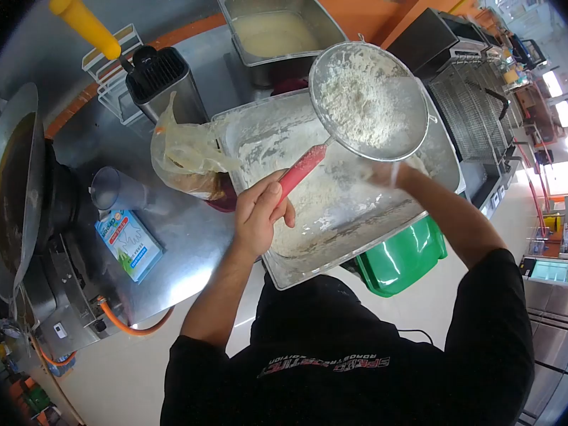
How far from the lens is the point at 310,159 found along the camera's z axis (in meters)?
0.280

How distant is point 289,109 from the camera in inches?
16.00

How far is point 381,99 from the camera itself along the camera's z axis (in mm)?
329

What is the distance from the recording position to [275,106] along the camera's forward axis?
0.377 metres

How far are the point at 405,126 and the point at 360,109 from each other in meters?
0.101

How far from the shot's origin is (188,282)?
0.458 meters

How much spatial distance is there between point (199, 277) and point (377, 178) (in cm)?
44.7

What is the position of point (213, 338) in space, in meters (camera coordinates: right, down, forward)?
(-0.128, 0.224, 0.329)

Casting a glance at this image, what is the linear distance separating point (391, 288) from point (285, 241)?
46.6 centimetres

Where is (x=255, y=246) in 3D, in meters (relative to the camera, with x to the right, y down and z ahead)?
(-0.037, 0.043, 0.279)

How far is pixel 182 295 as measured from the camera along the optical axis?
1.511 feet

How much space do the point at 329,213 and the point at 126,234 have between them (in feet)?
1.611

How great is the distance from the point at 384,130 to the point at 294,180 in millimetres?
209

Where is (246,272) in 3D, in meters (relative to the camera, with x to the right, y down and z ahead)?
(-0.056, 0.088, 0.311)

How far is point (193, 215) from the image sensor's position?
1.573 feet

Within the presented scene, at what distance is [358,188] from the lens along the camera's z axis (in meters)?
0.523

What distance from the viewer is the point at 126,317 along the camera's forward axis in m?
0.428
